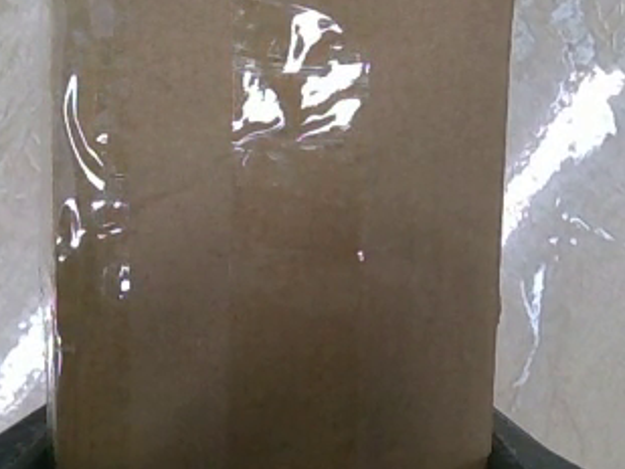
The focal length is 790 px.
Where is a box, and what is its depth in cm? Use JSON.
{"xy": [280, 110], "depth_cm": 10.3}
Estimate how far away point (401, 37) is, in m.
0.104
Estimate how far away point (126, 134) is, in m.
0.103
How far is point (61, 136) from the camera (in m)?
0.105
